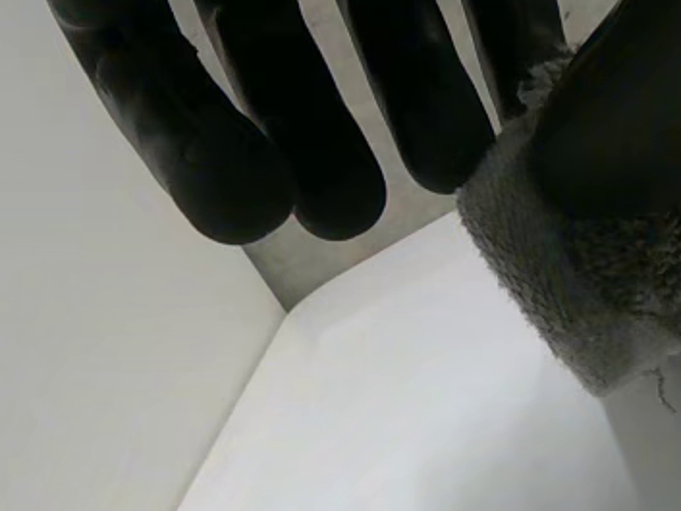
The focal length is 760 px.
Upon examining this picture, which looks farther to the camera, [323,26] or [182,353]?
[323,26]

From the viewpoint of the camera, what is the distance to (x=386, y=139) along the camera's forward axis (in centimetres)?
67.0

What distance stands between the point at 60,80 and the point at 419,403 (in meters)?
0.385

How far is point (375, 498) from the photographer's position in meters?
0.302

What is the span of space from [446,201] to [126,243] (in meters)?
0.277

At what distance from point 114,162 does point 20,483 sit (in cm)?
28.1

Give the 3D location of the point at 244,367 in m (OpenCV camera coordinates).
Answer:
(-0.071, 0.085, 0.596)

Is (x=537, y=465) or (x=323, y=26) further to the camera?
(x=323, y=26)

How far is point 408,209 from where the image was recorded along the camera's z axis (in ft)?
2.259

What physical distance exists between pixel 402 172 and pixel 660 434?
480mm

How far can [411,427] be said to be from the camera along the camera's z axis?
1.103ft

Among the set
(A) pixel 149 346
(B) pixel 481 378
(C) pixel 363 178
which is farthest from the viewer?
(A) pixel 149 346

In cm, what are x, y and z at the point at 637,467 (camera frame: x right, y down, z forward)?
(8.8, 6.3, 21.5)

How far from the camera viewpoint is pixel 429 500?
27.5 cm

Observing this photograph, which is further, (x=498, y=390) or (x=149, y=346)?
(x=149, y=346)

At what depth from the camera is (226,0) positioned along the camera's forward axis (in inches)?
5.24

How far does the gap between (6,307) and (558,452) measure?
300mm

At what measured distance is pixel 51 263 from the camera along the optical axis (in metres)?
0.467

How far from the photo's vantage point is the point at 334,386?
450 millimetres

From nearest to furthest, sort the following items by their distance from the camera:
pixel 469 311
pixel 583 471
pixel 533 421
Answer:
pixel 583 471
pixel 533 421
pixel 469 311

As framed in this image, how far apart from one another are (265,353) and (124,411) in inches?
7.65

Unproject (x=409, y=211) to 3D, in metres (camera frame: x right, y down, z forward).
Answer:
(0.064, -0.040, 0.688)

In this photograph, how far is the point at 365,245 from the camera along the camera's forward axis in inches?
27.68
